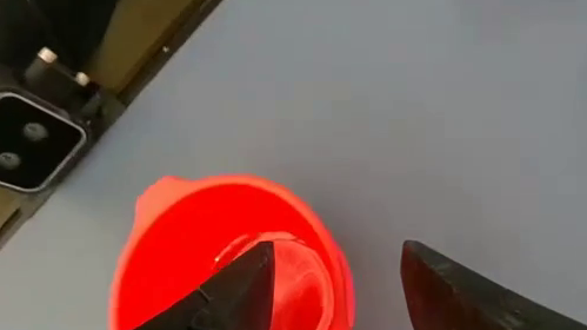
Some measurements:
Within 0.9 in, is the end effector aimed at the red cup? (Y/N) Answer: N
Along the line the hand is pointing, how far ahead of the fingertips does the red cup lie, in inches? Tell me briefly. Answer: Approx. 1.1 in.
